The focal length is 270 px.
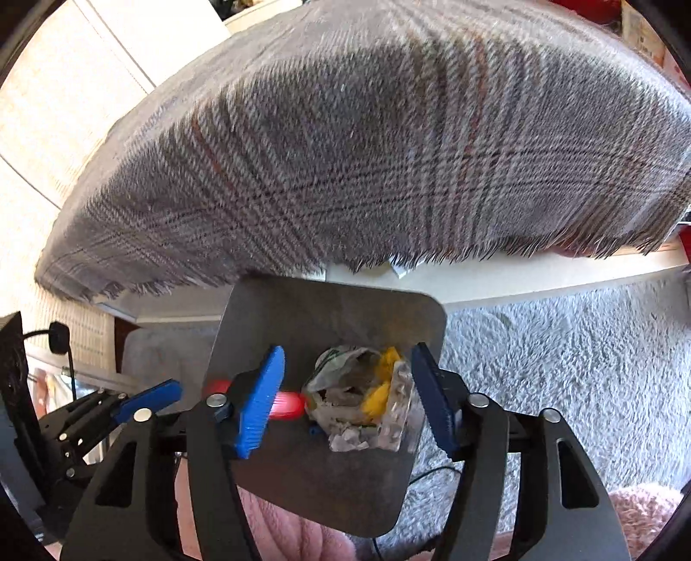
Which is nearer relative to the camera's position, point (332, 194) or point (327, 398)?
point (332, 194)

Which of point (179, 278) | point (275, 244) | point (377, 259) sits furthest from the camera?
point (179, 278)

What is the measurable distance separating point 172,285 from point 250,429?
0.258 meters

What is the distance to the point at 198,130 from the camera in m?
0.093

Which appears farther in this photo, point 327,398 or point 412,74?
point 327,398

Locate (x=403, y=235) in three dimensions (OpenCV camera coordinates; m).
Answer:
(0.039, -0.033, 0.175)

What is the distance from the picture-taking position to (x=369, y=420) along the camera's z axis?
32.3 cm

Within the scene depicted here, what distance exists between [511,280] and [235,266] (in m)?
0.357

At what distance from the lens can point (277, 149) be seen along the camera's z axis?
0.107m

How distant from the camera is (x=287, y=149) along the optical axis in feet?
0.351

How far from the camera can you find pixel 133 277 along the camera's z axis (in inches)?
9.30

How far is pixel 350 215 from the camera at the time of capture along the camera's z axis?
0.155 m

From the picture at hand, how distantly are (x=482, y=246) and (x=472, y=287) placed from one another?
0.604ft

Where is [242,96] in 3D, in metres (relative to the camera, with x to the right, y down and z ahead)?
(-0.042, -0.077, 0.083)

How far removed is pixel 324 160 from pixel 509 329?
1.264ft

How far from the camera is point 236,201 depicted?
0.139 metres

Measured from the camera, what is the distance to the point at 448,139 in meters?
0.098
